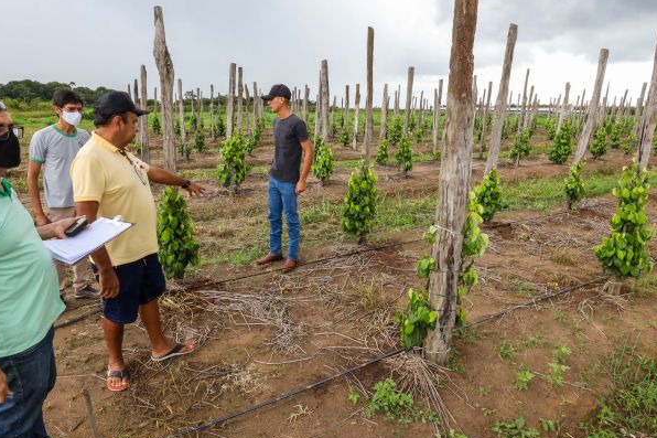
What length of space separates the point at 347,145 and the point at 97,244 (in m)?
19.9

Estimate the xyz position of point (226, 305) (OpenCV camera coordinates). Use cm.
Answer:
(-112, 95, 445)

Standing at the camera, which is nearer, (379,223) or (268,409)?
(268,409)

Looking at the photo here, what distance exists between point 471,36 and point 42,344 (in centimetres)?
315

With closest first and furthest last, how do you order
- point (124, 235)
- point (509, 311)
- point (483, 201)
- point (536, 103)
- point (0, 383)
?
point (0, 383), point (124, 235), point (509, 311), point (483, 201), point (536, 103)

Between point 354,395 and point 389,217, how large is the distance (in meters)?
5.19

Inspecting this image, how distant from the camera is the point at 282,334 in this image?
12.9ft

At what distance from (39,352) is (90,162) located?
1213 mm

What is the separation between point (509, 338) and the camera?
3925 mm

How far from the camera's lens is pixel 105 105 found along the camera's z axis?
2761 mm

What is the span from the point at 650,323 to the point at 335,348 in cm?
334

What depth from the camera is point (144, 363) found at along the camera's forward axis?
345 cm

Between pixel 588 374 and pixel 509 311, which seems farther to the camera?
pixel 509 311

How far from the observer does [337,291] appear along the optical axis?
15.6 ft

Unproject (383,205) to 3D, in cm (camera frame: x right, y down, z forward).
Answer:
(121, -28, 910)

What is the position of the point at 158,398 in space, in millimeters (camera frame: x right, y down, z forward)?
(-1306, 1379, 3059)

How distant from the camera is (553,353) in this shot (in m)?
3.71

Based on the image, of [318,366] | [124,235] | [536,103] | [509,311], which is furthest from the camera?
[536,103]

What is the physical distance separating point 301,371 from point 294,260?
2084 millimetres

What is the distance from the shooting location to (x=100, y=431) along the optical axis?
2.75 meters

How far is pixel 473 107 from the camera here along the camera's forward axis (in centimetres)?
299

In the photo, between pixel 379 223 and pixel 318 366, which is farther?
pixel 379 223

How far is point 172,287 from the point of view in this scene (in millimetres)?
4900
